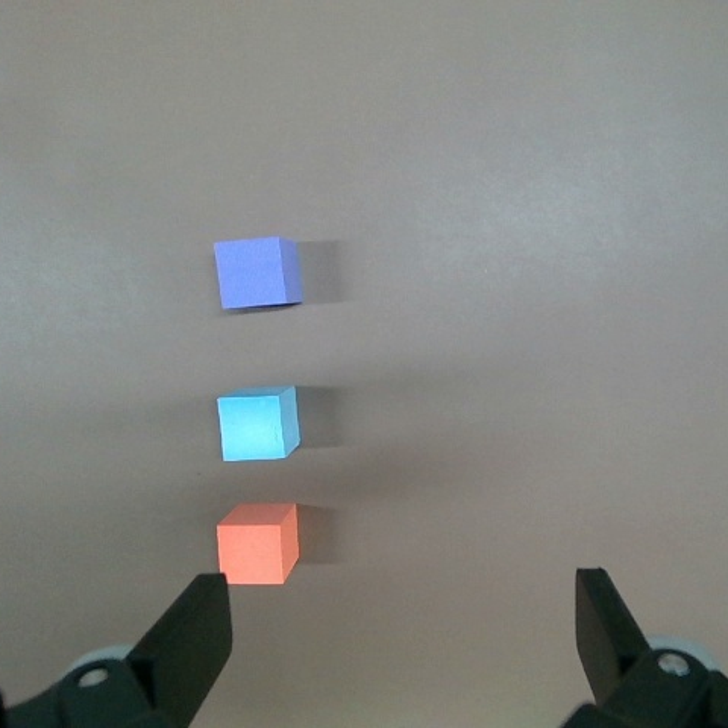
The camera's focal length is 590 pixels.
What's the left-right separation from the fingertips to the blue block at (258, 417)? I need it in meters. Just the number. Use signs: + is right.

-0.152

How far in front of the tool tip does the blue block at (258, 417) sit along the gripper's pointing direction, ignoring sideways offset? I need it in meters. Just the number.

0.367

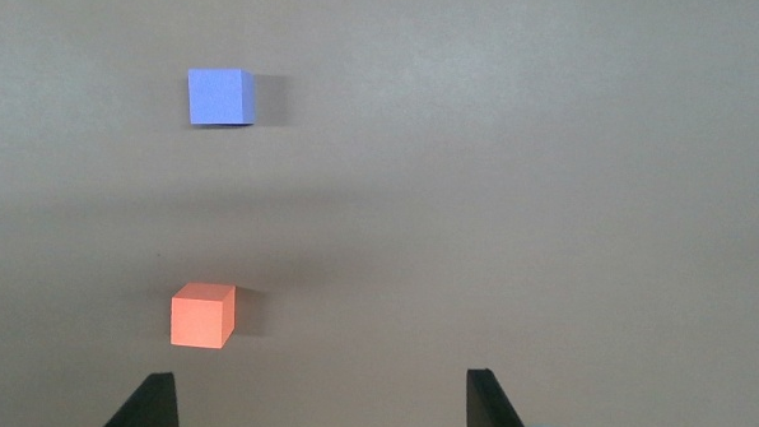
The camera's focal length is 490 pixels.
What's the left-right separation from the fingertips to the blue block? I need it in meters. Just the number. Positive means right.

-0.132

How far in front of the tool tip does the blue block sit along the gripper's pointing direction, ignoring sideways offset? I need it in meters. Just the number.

0.402

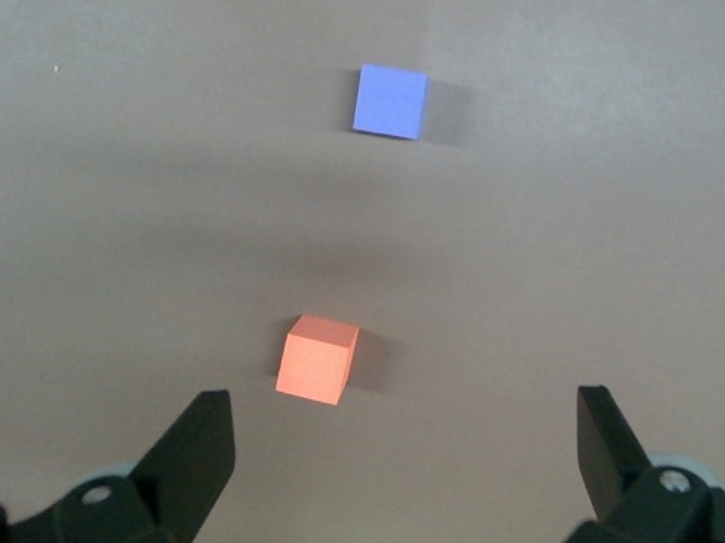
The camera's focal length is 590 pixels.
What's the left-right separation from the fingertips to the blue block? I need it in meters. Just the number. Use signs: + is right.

-0.034

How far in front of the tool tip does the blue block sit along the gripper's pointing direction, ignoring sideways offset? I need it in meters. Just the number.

0.385

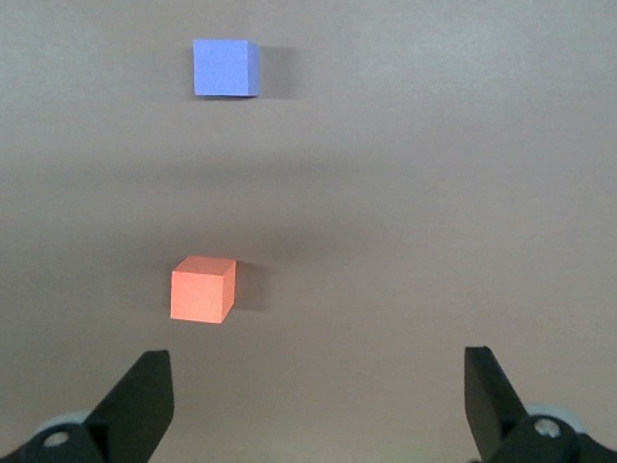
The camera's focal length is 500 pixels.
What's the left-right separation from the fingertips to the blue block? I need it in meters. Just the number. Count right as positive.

-0.121

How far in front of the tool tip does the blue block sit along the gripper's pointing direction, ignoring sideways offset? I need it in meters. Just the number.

0.398

